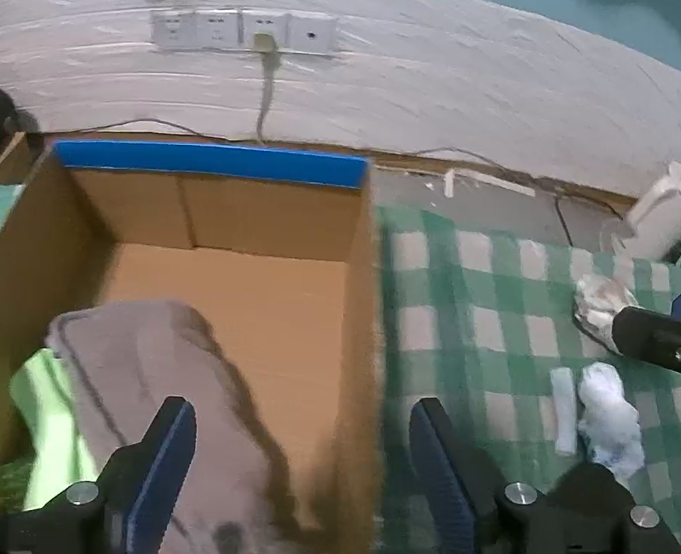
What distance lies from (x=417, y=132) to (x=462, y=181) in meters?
0.164

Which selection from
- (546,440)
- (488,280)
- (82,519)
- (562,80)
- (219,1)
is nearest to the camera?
(82,519)

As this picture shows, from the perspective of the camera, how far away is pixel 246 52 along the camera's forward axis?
75.9 centimetres

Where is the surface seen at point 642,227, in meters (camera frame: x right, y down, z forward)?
(0.677, -0.112, 0.832)

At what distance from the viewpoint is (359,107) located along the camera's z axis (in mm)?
865

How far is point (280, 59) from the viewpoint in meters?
0.774

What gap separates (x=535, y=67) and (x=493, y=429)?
0.741 m

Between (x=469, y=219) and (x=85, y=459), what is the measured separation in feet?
2.821

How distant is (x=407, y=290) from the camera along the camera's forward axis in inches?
13.75

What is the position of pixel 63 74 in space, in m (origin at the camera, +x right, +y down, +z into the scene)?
(-0.588, -0.448, 0.763)

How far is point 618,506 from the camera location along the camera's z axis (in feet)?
0.764

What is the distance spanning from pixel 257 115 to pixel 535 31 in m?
0.585

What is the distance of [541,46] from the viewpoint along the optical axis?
2.315ft

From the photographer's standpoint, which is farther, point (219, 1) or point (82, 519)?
point (219, 1)

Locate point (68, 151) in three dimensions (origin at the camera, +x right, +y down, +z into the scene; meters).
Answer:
(-0.188, -0.090, 0.264)

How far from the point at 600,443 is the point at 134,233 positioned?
401 mm

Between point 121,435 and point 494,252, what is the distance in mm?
317

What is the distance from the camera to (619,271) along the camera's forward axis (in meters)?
0.390

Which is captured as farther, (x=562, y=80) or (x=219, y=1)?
(x=562, y=80)

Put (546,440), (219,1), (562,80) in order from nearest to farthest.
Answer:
(546,440) < (219,1) < (562,80)

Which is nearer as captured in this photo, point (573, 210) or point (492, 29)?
point (492, 29)

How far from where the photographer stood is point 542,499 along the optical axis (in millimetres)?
71

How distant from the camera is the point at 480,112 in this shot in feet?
2.795
